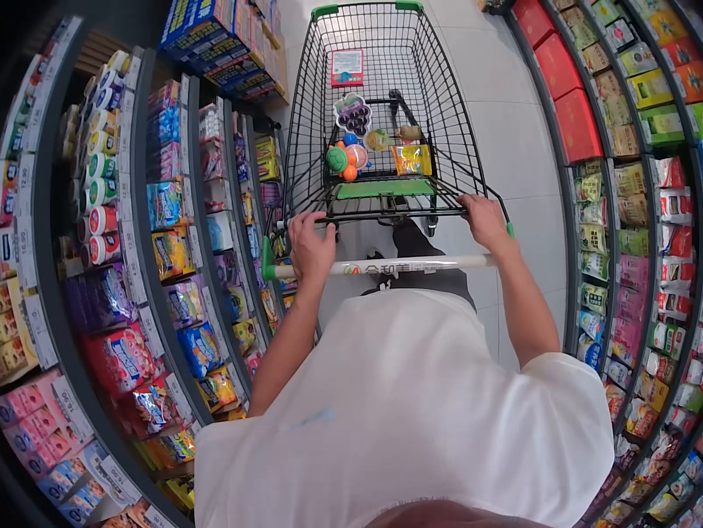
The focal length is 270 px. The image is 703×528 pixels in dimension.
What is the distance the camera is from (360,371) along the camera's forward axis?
0.894 ft

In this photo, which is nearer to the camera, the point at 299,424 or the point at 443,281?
the point at 299,424

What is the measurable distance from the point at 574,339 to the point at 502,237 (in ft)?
4.487

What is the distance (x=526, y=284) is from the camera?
0.389m

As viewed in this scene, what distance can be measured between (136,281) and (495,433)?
582mm

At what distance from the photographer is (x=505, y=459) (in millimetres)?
138

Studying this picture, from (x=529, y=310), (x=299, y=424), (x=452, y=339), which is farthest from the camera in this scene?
(x=529, y=310)

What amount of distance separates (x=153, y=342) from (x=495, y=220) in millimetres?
705

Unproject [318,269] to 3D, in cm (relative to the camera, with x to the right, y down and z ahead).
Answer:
(-5.6, 0.9, 46.2)

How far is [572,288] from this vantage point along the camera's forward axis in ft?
3.886

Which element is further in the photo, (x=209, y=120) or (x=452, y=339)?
(x=209, y=120)

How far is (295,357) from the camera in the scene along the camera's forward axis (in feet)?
1.326

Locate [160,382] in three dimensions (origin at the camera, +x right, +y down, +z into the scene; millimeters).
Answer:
(-392, 232, 409)

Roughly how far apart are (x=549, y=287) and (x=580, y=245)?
0.304 metres

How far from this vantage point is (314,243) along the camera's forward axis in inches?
18.68

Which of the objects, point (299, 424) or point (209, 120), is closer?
point (299, 424)

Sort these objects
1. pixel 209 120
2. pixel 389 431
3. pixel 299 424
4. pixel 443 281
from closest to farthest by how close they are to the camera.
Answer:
pixel 389 431 < pixel 299 424 < pixel 443 281 < pixel 209 120

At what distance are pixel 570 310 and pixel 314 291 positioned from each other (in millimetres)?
1562

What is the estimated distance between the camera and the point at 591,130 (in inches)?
30.99

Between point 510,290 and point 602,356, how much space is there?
1.271 m

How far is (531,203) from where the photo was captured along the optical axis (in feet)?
3.737

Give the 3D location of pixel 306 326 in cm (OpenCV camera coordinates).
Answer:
(-7.6, 10.2, 43.5)

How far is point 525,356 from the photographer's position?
360 mm
